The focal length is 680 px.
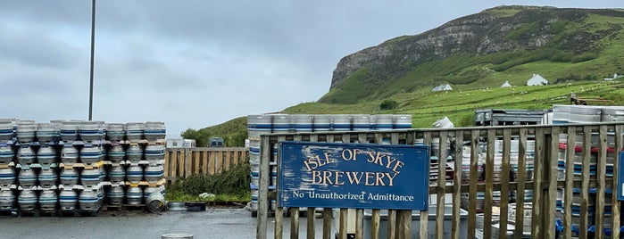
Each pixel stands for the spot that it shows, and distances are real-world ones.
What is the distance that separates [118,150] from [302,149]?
10.2m

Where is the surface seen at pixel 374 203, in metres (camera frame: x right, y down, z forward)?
(0.70, 0.94, 7.60)

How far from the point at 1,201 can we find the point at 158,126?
4015 mm

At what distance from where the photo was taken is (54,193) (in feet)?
52.6

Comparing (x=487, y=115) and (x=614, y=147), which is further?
(x=487, y=115)

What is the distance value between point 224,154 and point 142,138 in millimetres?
5948

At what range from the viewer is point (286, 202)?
7543 mm

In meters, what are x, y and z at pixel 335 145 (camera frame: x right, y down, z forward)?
(0.26, 0.29, 7.52)

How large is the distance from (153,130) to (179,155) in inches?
222

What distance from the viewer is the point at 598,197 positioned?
27.8ft

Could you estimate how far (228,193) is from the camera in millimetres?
20062

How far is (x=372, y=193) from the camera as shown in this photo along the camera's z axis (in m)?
7.60

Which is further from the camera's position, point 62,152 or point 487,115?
point 487,115

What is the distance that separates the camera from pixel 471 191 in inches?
312

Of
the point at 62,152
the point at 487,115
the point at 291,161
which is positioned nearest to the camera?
the point at 291,161

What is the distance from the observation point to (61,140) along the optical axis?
16109mm

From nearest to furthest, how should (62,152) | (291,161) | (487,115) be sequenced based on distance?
(291,161)
(62,152)
(487,115)

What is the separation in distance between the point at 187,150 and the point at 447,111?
60.4m

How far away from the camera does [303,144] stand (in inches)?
295

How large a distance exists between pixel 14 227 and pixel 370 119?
8.28 meters

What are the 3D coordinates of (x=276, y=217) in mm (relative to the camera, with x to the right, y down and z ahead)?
(-402, 1099, 7656)

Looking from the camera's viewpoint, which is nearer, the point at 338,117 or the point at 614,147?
the point at 614,147

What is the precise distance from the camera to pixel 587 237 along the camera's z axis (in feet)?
29.3
